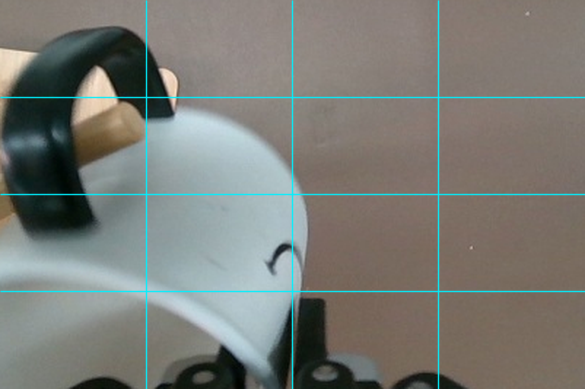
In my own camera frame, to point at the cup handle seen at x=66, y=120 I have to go up.
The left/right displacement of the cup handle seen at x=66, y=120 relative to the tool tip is 0.036 meters to the left.
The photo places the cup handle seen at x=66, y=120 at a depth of 0.105 meters.
